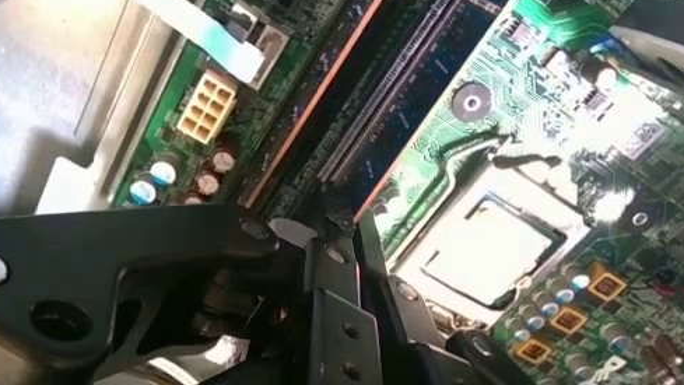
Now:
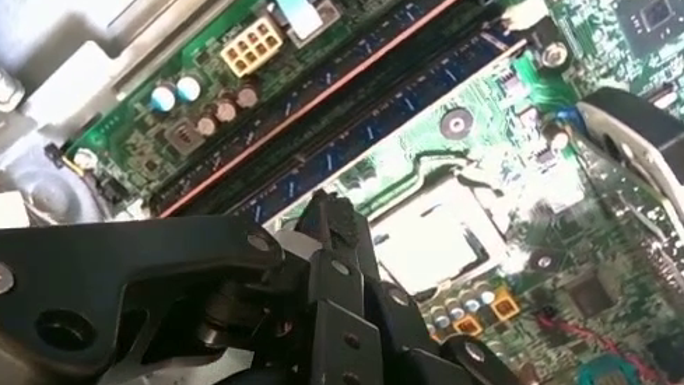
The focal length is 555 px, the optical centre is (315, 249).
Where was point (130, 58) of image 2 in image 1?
[104, 158]
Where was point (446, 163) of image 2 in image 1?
[476, 149]
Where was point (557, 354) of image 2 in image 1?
out of view
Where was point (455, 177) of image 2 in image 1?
[491, 162]
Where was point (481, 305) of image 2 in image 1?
[577, 292]
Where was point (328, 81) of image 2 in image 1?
[295, 116]
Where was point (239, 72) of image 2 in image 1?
[204, 138]
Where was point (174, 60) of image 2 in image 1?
[141, 148]
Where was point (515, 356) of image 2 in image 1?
[640, 332]
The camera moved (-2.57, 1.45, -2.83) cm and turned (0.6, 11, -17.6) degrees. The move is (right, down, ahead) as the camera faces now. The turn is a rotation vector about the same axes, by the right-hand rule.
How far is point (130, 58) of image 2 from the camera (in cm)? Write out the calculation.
In image 1: (104, 158)
Lens distortion: small
Corrected for the turn = (104, 158) rotated by (-0.6, -11, 17.6) degrees = (15, 74)
Parallax in x = 15 − 130 = -115 px
Pixels from centre = 15 − 315 = -300 px
Depth = (focal length × move right − pixels from centre × move ahead) / parallax = (555 × (-2.57) − (-300) × (-2.83)) / (-115) = (-1426.35 − 849) / (-115) = -2275.35 / (-115) = 19.8 cm
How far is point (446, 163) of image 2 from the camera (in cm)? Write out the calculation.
In image 1: (476, 149)
Lens distortion: small
Corrected for the turn = (476, 149) rotated by (-0.6, -11, 17.6) degrees = (387, 194)
Parallax in x = 387 − 446 = -59 px
Pixels from centre = 387 − 315 = 72 px
Depth = (focal length × move right − pixels from centre × move ahead) / parallax = (555 × (-2.57) − 72 × (-2.83)) / (-59) = (-1426.35 − (-203.76)) / (-59) = -1222.59 / (-59) = 20.7 cm
